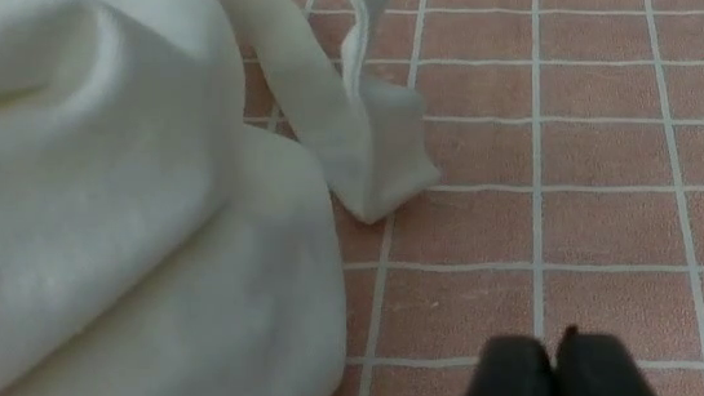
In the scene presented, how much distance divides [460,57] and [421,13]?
0.138 ft

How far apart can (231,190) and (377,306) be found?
0.077m

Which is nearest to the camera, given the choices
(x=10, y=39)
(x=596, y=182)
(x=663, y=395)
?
(x=10, y=39)

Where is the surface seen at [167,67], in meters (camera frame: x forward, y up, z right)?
(0.290, 0.032, -0.044)

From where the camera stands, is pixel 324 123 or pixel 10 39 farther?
pixel 324 123

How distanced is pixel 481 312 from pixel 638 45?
17.0 cm

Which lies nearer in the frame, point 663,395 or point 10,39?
point 10,39

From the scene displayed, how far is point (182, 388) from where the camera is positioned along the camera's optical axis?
0.294 meters

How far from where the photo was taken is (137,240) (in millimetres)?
286

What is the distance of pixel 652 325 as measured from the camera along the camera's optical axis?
0.350 meters

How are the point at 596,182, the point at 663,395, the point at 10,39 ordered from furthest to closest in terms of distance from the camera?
1. the point at 596,182
2. the point at 663,395
3. the point at 10,39

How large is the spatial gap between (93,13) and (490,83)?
21.3 cm

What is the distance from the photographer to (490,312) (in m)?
0.361

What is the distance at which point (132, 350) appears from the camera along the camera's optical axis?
29.0cm

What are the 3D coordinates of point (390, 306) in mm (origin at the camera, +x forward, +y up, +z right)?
(369, -34, 12)

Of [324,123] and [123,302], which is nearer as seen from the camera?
[123,302]

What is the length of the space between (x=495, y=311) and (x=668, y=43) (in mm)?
175

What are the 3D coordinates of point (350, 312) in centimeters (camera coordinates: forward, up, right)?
(36.9, -3.5, 0.0)

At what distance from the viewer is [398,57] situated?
483 mm

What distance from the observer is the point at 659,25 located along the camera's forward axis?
0.487 m

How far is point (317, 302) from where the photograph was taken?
0.326 m

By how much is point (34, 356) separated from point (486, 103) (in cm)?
22.9

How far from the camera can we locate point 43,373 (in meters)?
0.278
